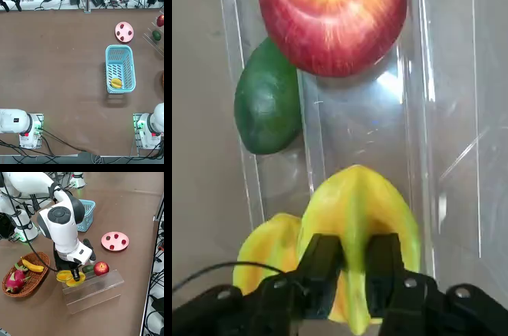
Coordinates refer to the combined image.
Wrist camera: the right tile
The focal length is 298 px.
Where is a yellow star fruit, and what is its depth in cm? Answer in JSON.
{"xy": [357, 199], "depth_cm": 15.2}
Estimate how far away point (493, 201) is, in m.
0.309
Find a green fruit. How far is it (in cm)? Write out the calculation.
Location: (268, 103)
Edges: (260, 44), (271, 152)
Apparent size = √((271 - 260)² + (152 - 44)²) = 109 px
Real size ≈ 8.6 cm
Distance = focal length · real size / apparent size = 298 · 8.6 / 109 = 23.5 cm
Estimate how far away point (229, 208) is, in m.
0.326
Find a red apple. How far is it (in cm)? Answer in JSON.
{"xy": [329, 15], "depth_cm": 13.6}
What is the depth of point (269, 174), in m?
0.318
